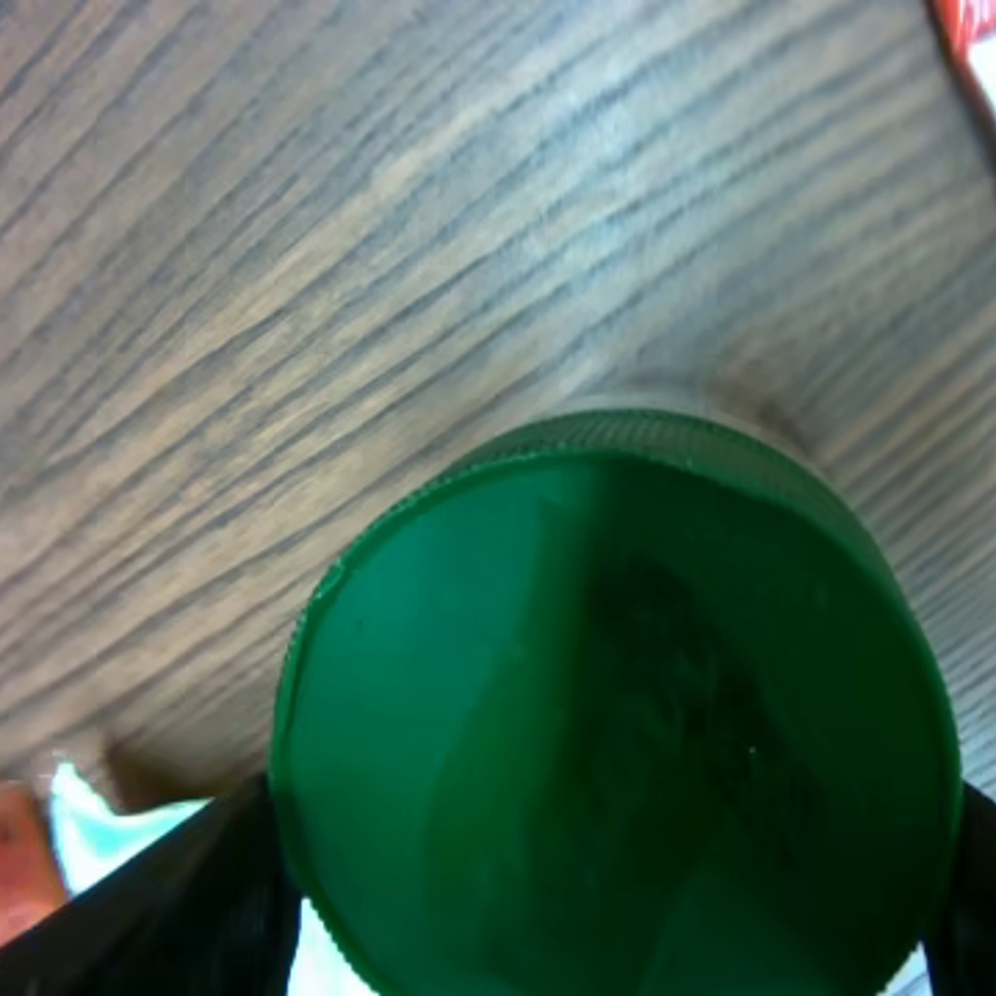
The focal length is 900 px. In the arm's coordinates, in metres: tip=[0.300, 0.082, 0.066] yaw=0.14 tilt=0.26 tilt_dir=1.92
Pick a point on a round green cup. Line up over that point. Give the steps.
Round green cup: pixel (618, 756)
Going straight down, the gripper lands at: (618, 823)
Offset right in the image ~ 0.000 m
Offset up in the image ~ 0.012 m
Image right, in the arm's axes = (cos(yaw), sin(yaw)) = (cos(0.14), sin(0.14)) = (0.990, 0.140)
Image up, in the arm's axes = (-sin(yaw), cos(yaw)) = (-0.140, 0.990)
Move = offset right * image right + offset up * image up = 0.000 * (0.990, 0.140) + 0.012 * (-0.140, 0.990) = (-0.002, 0.012) m
Target = tip + move = (0.300, 0.082) + (-0.002, 0.012) = (0.298, 0.094) m
Length of the move = sqrt((-0.002)**2 + 0.012**2) = 0.012 m
Lined up to begin with (within 0.02 m)? 0.012 < 0.02, so yes
